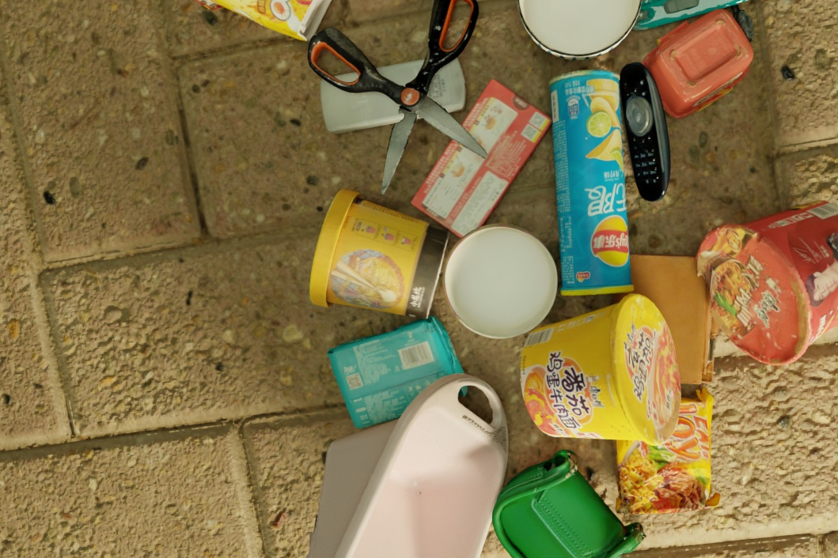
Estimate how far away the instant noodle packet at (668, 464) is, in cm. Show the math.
Edges: (699, 387), (699, 509)
Real size ≈ 12.5 cm
Size in pixels = 509 - 387 = 122 px
Focal length ≈ 730 px
Distance = focal length · real size / size in pixels = 730 · 12.5 / 122 = 74.8 cm
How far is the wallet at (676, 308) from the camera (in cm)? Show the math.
Edges: (661, 255), (691, 384)
Real size ≈ 13.5 cm
Size in pixels = √((691 - 661)² + (384 - 255)²) = 132 px
Distance = focal length · real size / size in pixels = 730 · 13.5 / 132 = 74.7 cm
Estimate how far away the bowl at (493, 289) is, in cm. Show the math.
Edges: (443, 279), (558, 279)
Real size ≈ 11.6 cm
Size in pixels = 558 - 443 = 115 px
Distance = focal length · real size / size in pixels = 730 · 11.6 / 115 = 73.6 cm
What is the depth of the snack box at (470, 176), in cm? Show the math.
Edges: (522, 98), (438, 222)
Real size ≈ 15.4 cm
Size in pixels = √((522 - 438)² + (222 - 98)²) = 150 px
Distance = focal length · real size / size in pixels = 730 · 15.4 / 150 = 74.9 cm
